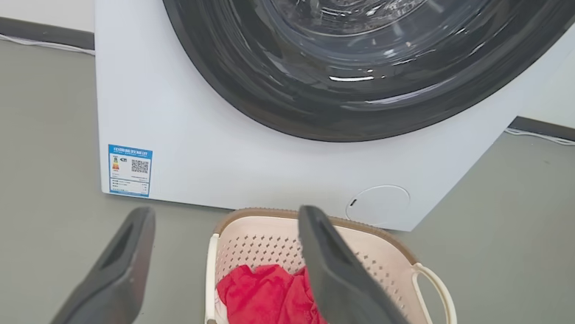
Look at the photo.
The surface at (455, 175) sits 693 mm from the camera.
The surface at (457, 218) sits 925 mm from the camera.
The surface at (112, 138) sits 544 mm from the camera.
